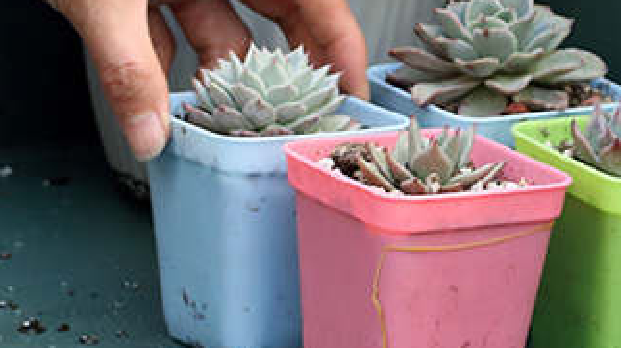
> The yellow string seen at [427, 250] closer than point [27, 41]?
yes
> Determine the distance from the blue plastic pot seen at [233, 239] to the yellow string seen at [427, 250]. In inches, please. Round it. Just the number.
3
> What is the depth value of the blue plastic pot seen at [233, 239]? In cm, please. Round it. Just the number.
89
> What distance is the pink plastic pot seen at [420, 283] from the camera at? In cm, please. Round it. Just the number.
84
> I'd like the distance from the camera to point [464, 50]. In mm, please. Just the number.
932
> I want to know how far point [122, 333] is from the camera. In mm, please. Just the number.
920
